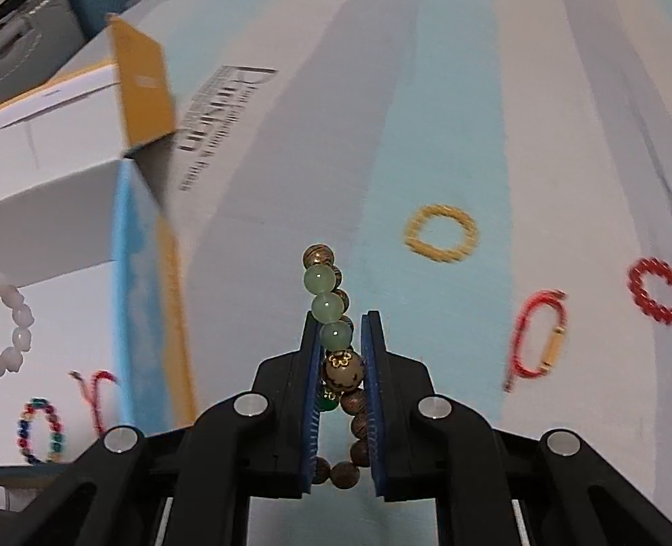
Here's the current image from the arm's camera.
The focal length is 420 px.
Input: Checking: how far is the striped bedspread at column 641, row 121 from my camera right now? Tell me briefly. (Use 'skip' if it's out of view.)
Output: About 0.451 m from the camera.
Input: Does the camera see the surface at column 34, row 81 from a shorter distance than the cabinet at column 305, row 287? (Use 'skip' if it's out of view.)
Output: skip
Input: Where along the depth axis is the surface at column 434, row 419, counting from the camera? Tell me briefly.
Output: The surface at column 434, row 419 sits about 0.075 m away.
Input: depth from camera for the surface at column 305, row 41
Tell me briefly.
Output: The depth is 0.608 m.
